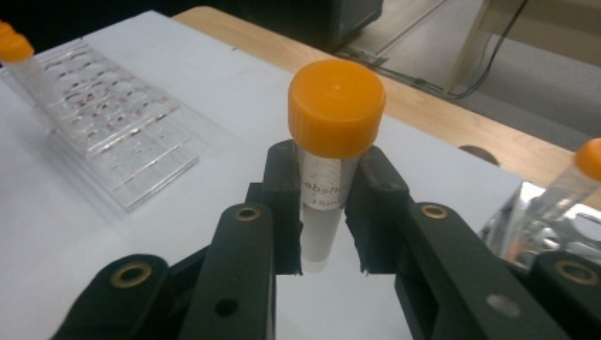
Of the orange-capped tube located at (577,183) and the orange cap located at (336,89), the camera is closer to the orange cap.
